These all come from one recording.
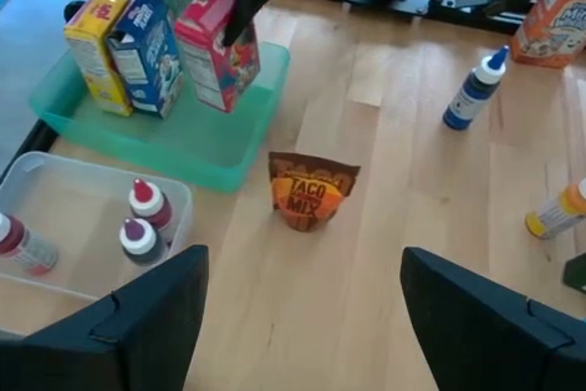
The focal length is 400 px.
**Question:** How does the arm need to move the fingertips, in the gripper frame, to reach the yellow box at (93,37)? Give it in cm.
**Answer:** left 18.5 centimeters, up 6.5 centimeters and forward 33.6 centimeters

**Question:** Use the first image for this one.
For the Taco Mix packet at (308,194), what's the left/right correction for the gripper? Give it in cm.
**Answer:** right 3.0 centimeters

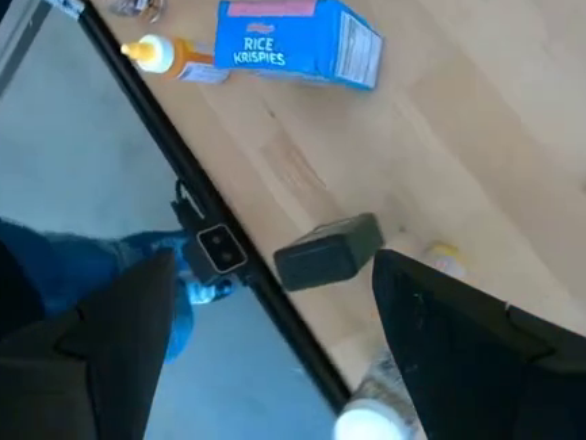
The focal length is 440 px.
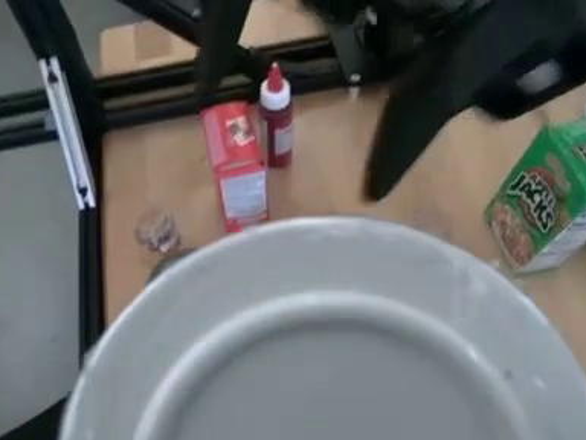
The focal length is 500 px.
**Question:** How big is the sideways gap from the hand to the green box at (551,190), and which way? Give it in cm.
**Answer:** right 24.0 centimeters

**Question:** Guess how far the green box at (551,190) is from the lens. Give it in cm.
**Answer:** approximately 38.1 centimeters

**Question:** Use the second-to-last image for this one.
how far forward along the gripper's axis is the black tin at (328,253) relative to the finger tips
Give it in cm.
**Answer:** approximately 16.6 centimeters

